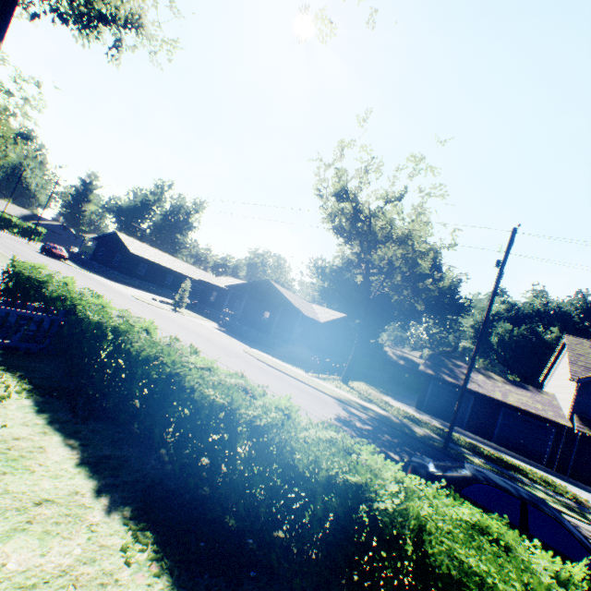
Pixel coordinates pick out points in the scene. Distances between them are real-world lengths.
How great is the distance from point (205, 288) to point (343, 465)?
140ft

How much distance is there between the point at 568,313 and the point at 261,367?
62.5 m

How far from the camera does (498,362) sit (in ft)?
199

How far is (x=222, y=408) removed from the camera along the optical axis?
4.92 metres

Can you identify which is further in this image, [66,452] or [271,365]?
[271,365]

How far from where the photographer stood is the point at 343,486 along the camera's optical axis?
370 centimetres

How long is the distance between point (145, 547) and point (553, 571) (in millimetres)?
4749

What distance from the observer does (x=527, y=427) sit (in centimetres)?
2322

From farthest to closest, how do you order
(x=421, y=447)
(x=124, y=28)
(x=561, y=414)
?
(x=561, y=414) → (x=421, y=447) → (x=124, y=28)

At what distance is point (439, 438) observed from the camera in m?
17.0

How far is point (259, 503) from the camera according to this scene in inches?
164

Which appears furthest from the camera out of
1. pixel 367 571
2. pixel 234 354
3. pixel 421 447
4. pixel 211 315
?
pixel 211 315

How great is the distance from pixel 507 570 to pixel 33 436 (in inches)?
260

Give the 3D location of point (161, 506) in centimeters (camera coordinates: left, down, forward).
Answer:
(194, 305, 428)

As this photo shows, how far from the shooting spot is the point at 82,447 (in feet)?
16.3

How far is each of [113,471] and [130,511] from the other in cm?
89

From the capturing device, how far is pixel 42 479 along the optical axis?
13.2 ft

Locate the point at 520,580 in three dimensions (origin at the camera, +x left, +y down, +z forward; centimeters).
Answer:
(-213, 270, 280)

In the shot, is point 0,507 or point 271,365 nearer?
point 0,507

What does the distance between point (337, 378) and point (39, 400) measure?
79.1 ft

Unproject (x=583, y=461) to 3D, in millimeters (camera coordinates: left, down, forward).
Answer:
(-20731, 11946, 21297)

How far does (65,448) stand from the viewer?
477 centimetres

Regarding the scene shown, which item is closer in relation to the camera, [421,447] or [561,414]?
[421,447]
